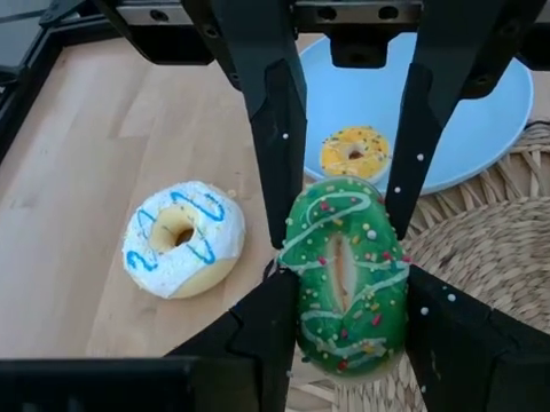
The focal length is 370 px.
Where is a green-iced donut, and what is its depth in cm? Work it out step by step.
Location: (343, 251)
Edge pixels: (326, 180), (370, 378)
Size in the image = sqrt((370 - 326)**2 + (378 - 180)**2) = 203 px
True size ~ 5.0 cm
Depth = focal length * true size / size in the image = 370 * 5.0 / 203 = 9.1 cm
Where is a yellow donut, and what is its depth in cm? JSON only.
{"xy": [355, 150], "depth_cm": 24.5}
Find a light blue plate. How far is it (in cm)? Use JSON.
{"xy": [355, 95], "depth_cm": 28.7}
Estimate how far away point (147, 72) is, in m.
0.38
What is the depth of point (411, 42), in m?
0.30
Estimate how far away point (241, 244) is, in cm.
24.6
